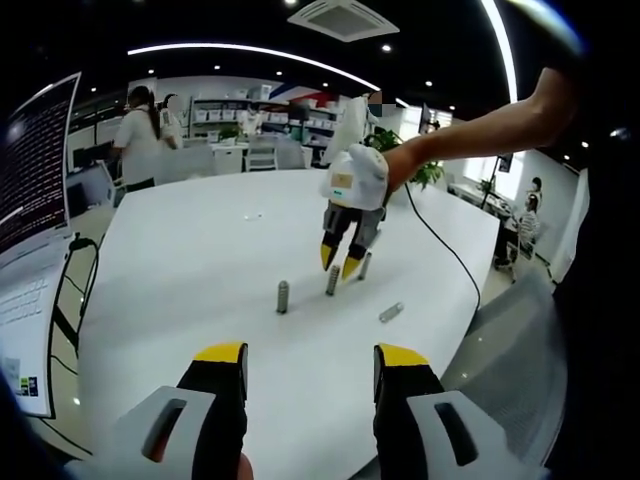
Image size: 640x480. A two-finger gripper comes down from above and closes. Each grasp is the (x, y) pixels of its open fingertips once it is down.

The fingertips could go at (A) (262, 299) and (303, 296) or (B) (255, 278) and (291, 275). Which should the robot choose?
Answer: A

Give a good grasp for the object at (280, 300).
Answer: [[264, 295], [303, 304]]

